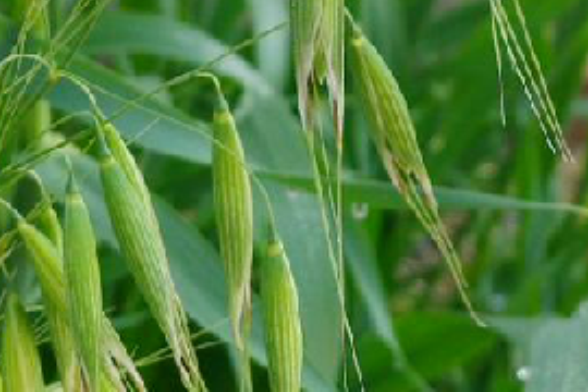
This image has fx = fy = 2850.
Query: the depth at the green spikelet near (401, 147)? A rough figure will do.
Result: About 0.37 metres.
